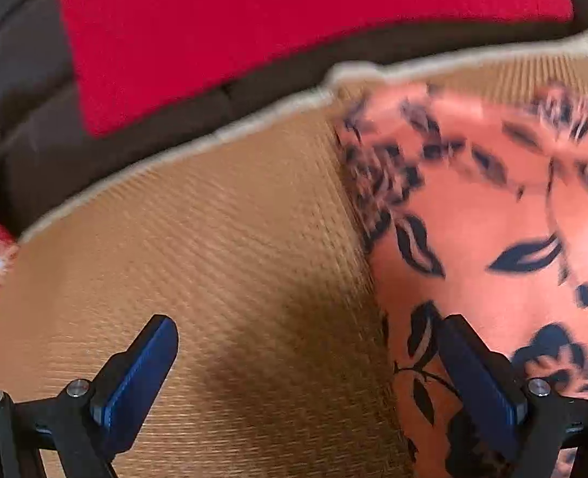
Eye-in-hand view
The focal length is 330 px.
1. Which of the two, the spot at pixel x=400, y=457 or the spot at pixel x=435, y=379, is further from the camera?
the spot at pixel x=400, y=457
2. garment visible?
yes
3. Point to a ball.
There isn't a ball in this view.
